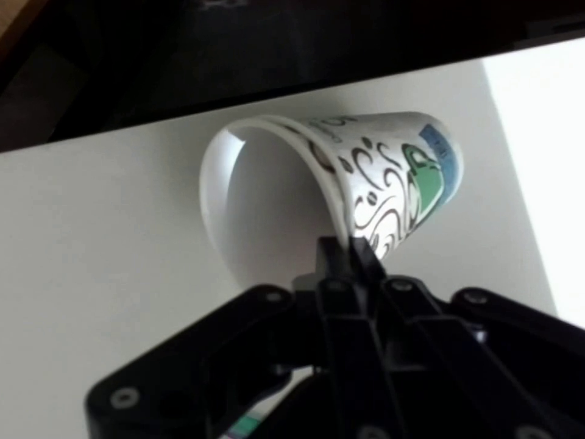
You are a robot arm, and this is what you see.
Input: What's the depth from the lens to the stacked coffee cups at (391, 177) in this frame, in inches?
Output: 7.5 inches
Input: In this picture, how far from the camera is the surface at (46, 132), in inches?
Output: 39.1 inches
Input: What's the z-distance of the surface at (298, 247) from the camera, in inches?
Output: 9.1 inches
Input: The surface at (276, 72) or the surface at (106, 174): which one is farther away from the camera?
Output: The surface at (276, 72)
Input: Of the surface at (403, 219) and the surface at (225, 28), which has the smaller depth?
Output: The surface at (403, 219)
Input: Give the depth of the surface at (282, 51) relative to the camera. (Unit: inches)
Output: 46.7 inches
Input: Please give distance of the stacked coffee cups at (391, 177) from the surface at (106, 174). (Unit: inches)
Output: 6.0 inches
